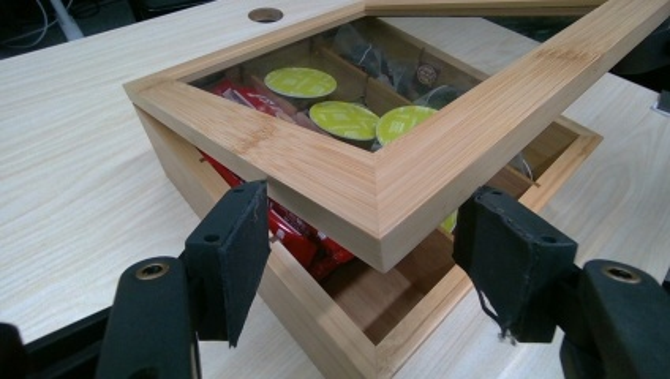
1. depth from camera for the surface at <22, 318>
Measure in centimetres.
20.9 cm.
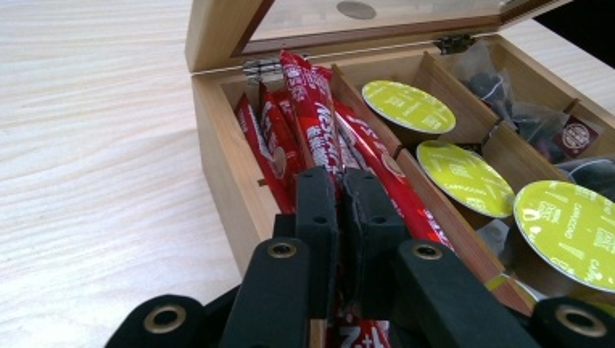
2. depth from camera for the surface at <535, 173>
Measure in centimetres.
17.9 cm.
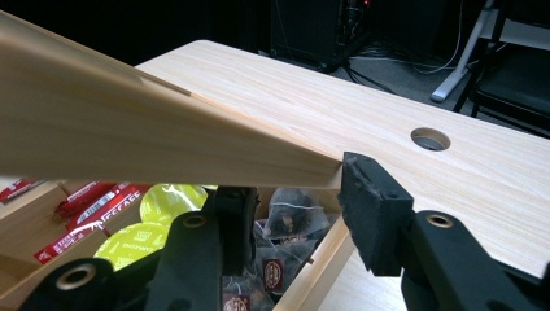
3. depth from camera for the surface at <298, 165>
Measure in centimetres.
8.2 cm.
